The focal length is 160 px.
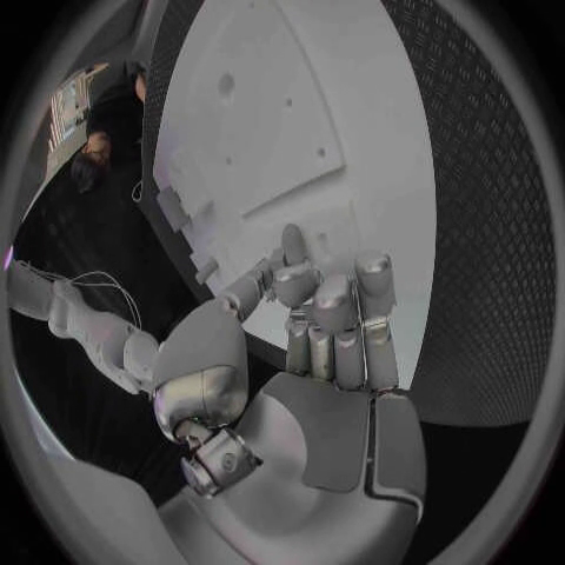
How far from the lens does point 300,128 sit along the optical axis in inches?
2.96

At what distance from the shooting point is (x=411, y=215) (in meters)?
0.07

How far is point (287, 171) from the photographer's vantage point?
95 mm

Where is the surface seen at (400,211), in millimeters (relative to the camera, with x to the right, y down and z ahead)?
(67, -34, 76)

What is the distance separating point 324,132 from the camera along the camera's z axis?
7.0 centimetres

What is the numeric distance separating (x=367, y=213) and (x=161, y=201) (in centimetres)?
27.1

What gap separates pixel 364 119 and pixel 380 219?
0.05 m

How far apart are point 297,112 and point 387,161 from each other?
0.178 ft

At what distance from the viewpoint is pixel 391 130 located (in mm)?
55

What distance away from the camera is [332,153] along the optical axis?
0.07 meters

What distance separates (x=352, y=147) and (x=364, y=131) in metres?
0.01

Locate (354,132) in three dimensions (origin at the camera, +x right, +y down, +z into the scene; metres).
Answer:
(0.037, -0.065, 0.067)

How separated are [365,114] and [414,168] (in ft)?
0.11

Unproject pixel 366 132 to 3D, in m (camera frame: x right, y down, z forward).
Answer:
(0.042, -0.063, 0.063)

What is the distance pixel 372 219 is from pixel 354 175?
0.03 metres

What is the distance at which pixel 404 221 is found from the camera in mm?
78

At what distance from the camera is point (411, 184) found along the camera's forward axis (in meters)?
0.06

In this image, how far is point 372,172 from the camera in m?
0.07
